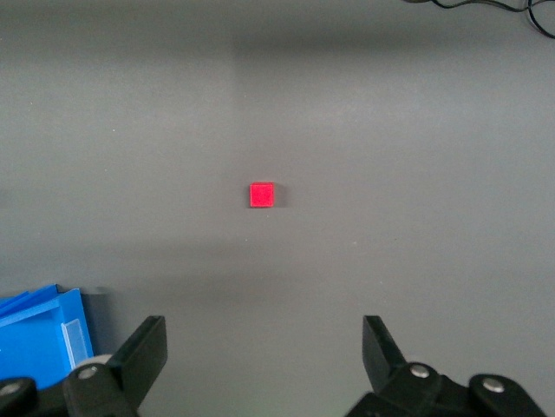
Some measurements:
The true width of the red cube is forty millimetres.
